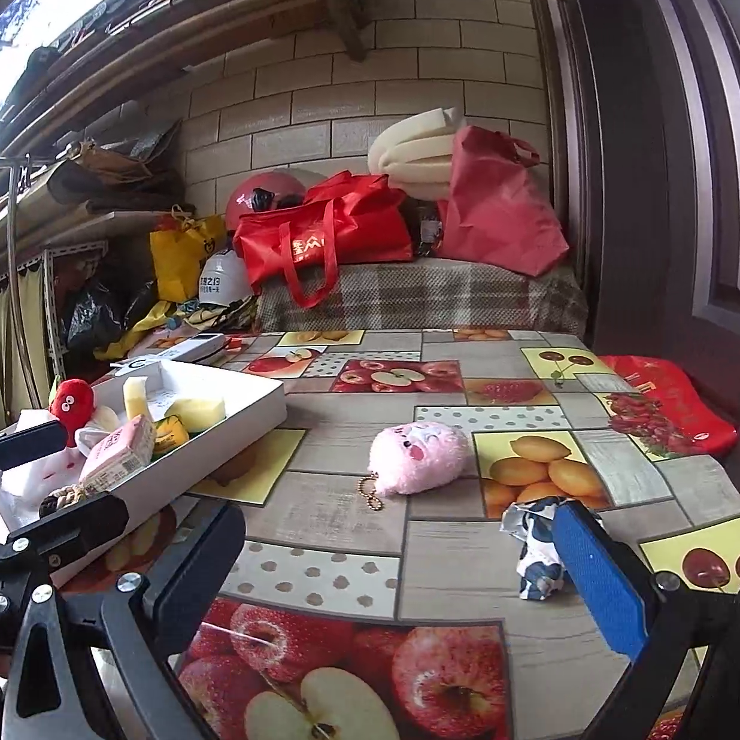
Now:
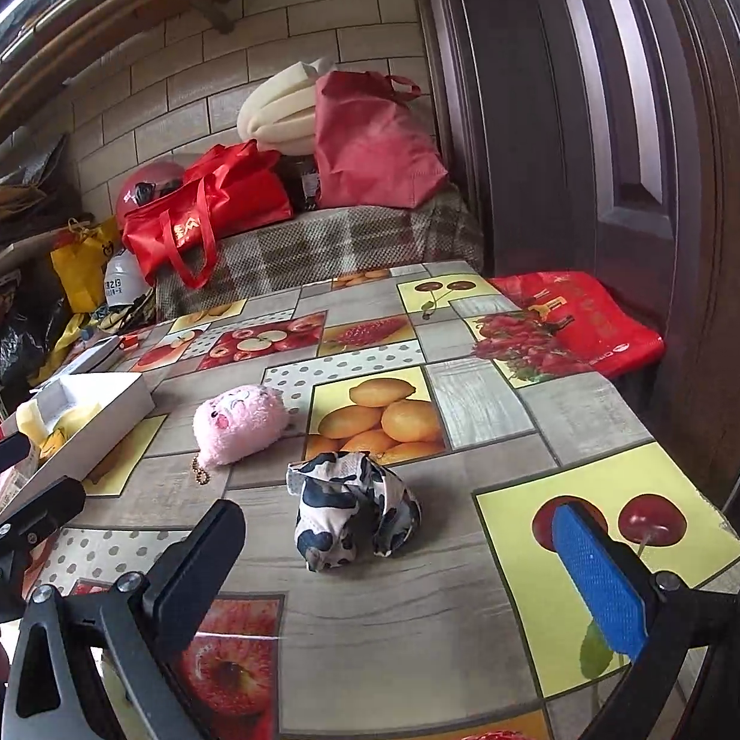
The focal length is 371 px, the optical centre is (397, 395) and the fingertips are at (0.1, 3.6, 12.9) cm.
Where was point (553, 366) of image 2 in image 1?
[676, 446]
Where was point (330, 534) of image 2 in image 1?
[559, 565]
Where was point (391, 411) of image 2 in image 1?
[555, 468]
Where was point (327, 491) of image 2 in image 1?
[550, 529]
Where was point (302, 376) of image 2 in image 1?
[456, 421]
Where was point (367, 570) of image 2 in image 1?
[572, 599]
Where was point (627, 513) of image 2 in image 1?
out of view
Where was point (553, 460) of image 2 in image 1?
[688, 521]
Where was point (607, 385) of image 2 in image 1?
[718, 467]
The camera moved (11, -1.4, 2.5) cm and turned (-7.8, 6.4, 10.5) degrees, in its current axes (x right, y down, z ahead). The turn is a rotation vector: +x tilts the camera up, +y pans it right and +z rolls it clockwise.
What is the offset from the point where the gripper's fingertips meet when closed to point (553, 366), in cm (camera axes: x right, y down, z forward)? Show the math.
Match in image 1: (676, 446)
Lens distortion: too large to triangulate
Depth: about 28.8 cm
Right of the camera: about 12.9 cm
Down from the camera: about -2.5 cm
Offset = (right, down, depth) - fingertips = (12.9, -2.5, 28.8) - (0.1, 3.6, 12.9) = (12.8, -6.1, 15.9) cm
Between the fingers? no
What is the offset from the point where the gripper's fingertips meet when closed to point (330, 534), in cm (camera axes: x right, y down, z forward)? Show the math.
Match in image 1: (559, 565)
Lens distortion: too large to triangulate
Depth: about 16.0 cm
Right of the camera: about -3.1 cm
Down from the camera: about 6.4 cm
Offset = (right, down, depth) - fingertips = (-3.1, 6.4, 16.0) - (0.1, 3.6, 12.9) = (-3.2, 2.8, 3.1) cm
Between the fingers? no
